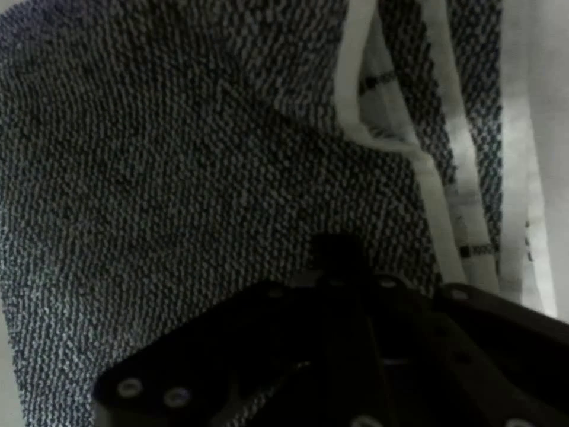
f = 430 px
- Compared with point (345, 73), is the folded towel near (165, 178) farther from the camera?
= yes
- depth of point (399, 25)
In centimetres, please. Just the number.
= 16
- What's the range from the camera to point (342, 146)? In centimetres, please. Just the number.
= 16
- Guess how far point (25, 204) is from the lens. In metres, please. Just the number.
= 0.18
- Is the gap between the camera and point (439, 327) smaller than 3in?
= no
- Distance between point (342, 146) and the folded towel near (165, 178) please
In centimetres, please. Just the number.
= 7
